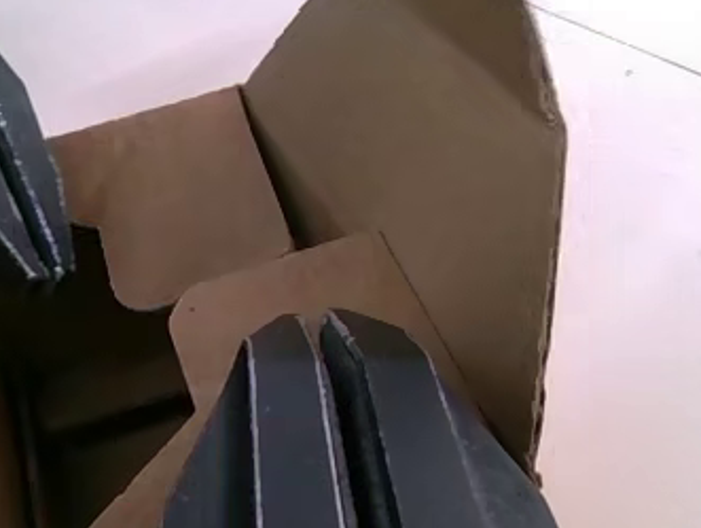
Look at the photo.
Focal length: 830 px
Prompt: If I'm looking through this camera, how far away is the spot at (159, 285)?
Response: 133 mm

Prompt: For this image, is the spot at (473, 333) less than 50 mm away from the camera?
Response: no

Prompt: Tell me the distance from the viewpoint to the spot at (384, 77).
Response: 115 mm

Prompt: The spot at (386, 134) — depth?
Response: 116 mm

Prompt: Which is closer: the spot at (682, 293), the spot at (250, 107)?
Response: the spot at (250, 107)

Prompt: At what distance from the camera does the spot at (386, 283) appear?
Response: 110 mm

